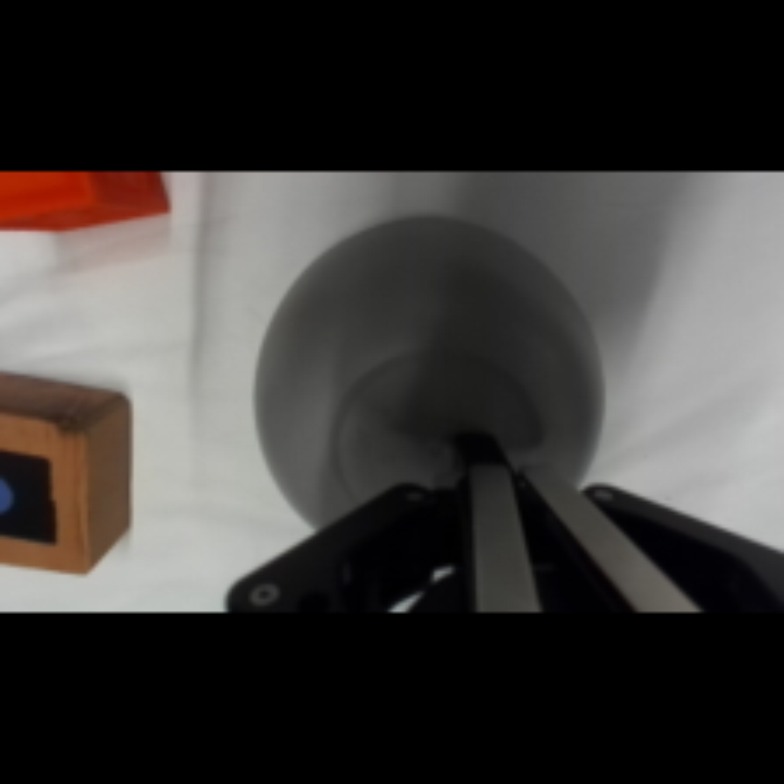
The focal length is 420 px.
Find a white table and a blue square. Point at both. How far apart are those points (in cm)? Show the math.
White table: at (701, 264), depth ~ 20.3 cm
Blue square: at (61, 474), depth ~ 19.7 cm
Offset in the image plane ~ 31.8 cm
Depth offset = 20.3 - 19.7 = 0.6 cm
Total distance = sqrt(offset in the image plane**2 + depth offset**2) = sqrt(31.8**2 + 0.6**2) = 31.8 cm
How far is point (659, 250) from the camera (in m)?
0.201
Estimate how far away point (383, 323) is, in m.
0.147
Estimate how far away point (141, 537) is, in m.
0.251
